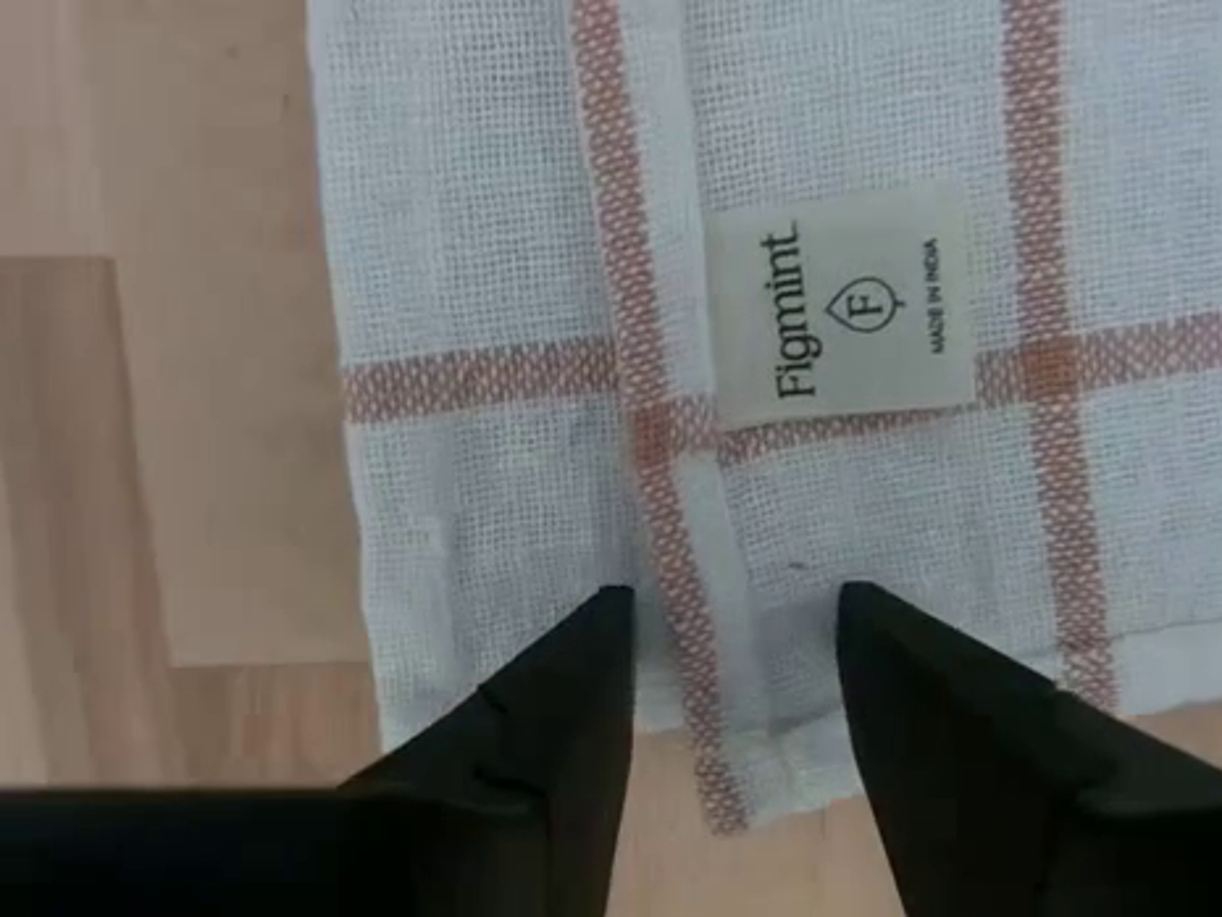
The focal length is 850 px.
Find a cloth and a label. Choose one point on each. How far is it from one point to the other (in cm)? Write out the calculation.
Cloth: at (1197, 513), depth: about 11.2 cm
Label: at (839, 319), depth: about 10.6 cm
Offset in the image plane: about 5.5 cm
Depth offset = 11.2 - 10.6 = 0.6 cm
Distance = sqrt(offset in the image plane^2 + depth offset^2) = sqrt(5.5^2 + 0.6^2) = 5.5 cm
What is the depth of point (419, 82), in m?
0.099
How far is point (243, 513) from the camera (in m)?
0.109
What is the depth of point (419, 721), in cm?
11.2
